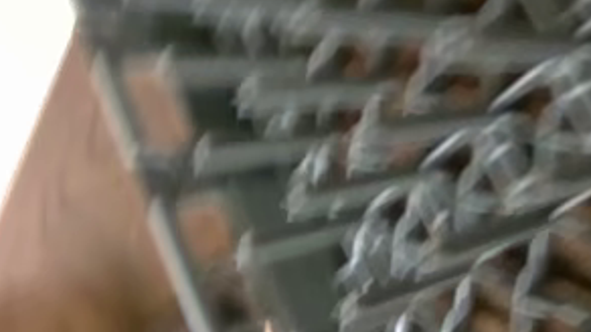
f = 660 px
Work out whether the point at (45, 217) or the point at (583, 98) is the more distant one.
[1] the point at (583, 98) [2] the point at (45, 217)
2
What's the camera's distance to the point at (241, 177)?
[1] 0.402 meters [2] 0.269 meters
1
Which is at less depth: the point at (545, 314) or the point at (189, 167)?
[1] the point at (189, 167) [2] the point at (545, 314)
2
What's the distance to the point at (201, 104) from the camera position?
[1] 0.288 meters [2] 0.417 meters [3] 0.605 meters [4] 0.198 meters
2
